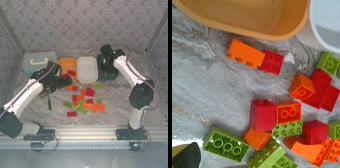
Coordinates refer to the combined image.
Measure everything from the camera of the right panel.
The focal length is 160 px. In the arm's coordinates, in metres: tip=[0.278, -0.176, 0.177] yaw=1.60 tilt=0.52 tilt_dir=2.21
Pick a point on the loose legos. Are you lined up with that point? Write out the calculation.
Loose legos: at (292, 118)
Spot straight below the gripper: (226, 102)
Offset right in the picture ≈ 0.106 m
Offset up in the picture ≈ -0.035 m
Picture right, in the arm's axes = (cos(yaw), sin(yaw)) = (cos(1.60), sin(1.60)) = (-0.029, 1.000)
Picture up, in the arm's axes = (-sin(yaw), cos(yaw)) = (-1.000, -0.029)
Move = offset right × picture right + offset up × picture up = 0.106 × (-0.029, 1.000) + (-0.035) × (-1.000, -0.029) = (0.032, 0.107) m
Goal = tip + move = (0.278, -0.176) + (0.032, 0.107) = (0.310, -0.069) m
Length of the move = √(0.032² + 0.107²) = 0.112 m
Lined up (within 0.02 m)? 0.112 ≥ 0.02, so no
